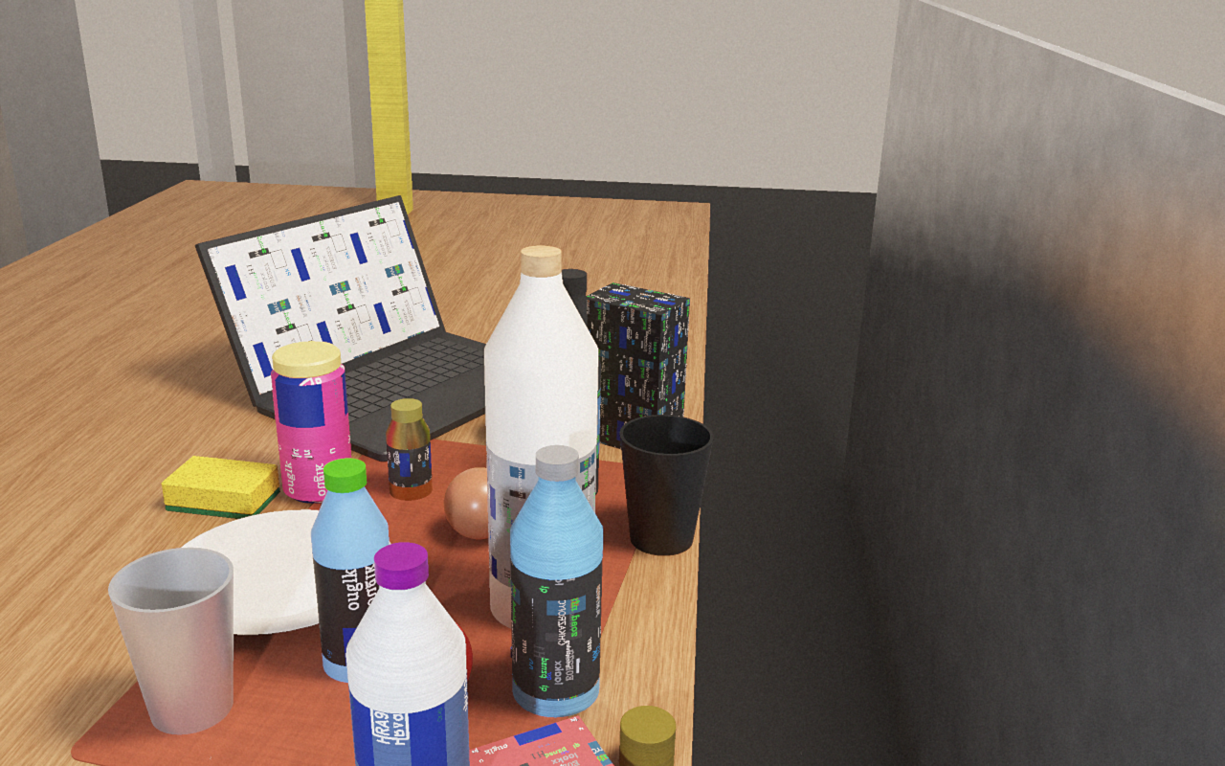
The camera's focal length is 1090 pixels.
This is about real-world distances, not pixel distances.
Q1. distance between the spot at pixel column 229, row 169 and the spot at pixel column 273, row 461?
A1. 251 cm

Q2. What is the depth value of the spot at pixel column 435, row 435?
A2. 122 cm

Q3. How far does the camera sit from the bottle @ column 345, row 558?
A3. 79 cm

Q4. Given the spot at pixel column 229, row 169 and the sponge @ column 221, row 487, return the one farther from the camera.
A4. The spot at pixel column 229, row 169

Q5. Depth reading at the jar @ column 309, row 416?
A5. 104 cm

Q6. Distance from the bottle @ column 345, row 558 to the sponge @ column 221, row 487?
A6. 31 cm

